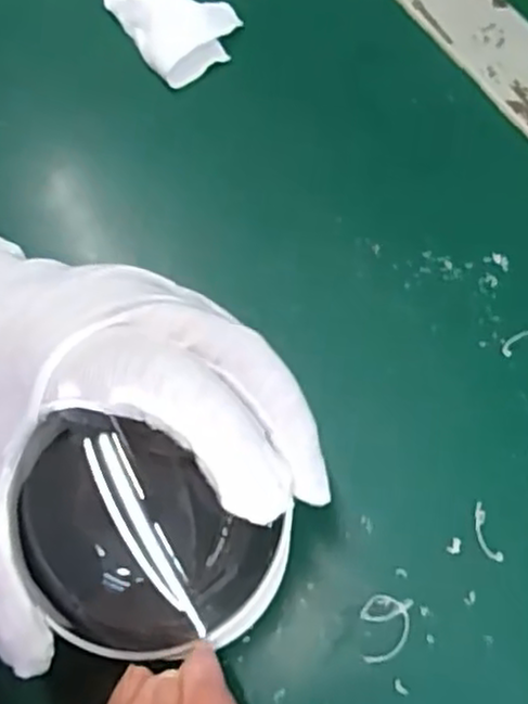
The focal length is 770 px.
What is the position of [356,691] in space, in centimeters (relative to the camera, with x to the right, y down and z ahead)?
(2.8, 10.2, 24.0)

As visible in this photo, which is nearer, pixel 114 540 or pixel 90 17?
pixel 114 540

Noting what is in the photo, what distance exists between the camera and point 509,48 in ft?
1.120

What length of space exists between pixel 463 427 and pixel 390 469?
3.0 centimetres

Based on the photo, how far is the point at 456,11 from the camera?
35.5cm

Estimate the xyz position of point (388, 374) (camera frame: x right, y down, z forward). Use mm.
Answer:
(45, 8, 281)

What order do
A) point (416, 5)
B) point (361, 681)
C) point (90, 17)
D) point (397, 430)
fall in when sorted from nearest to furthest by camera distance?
point (361, 681) → point (397, 430) → point (416, 5) → point (90, 17)

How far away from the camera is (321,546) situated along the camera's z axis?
0.258 meters

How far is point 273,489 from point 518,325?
5.45 inches

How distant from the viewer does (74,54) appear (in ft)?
2.039

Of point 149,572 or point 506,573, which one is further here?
point 506,573

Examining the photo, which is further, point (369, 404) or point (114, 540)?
point (369, 404)

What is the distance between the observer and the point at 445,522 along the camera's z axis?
10.13 inches

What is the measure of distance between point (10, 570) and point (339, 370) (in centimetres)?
13.2

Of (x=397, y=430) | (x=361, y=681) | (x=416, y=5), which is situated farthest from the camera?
(x=416, y=5)

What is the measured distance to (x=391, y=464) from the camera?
0.873 ft

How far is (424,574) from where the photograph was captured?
0.826 feet

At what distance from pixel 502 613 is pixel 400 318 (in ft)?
0.349

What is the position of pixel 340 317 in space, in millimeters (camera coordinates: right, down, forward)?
(29, -13, 292)

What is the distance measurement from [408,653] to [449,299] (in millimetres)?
125

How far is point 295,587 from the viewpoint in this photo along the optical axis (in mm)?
254

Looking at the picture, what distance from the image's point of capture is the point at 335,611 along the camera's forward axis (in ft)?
0.819
